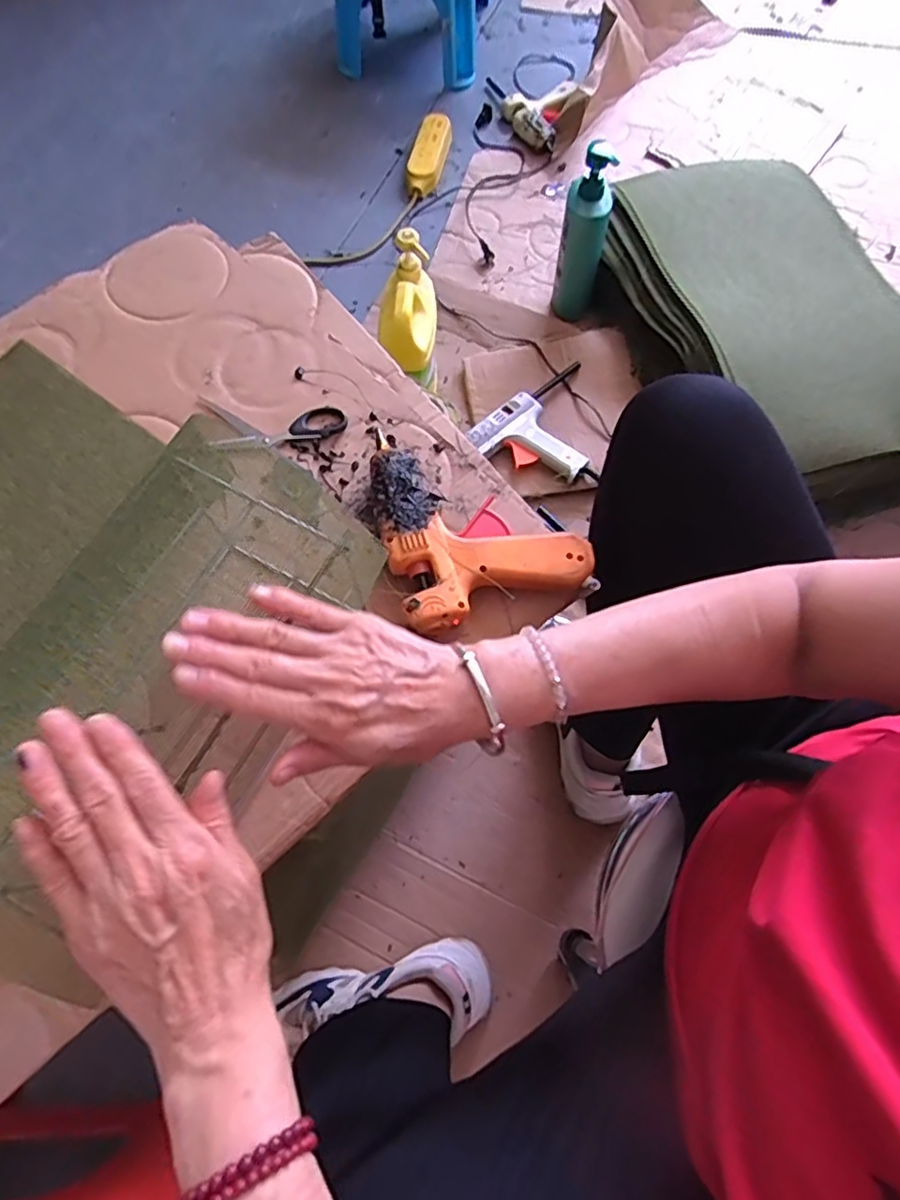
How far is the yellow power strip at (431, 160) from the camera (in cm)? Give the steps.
Edges: (442, 113), (414, 196)
True size ~ 16.6 cm
Size in pixels = sqrt((442 - 414)**2 + (196 - 113)**2) = 88 px
Focal length ~ 620 px
Depth = focal length * true size / size in pixels = 620 * 16.6 / 88 = 117.0 cm
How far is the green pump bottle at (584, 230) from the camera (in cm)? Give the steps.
Edges: (602, 139), (565, 321)
True size ~ 28.4 cm
Size in pixels = sqrt((602 - 565)**2 + (321 - 139)**2) = 186 px
Depth = focal length * true size / size in pixels = 620 * 28.4 / 186 = 94.7 cm
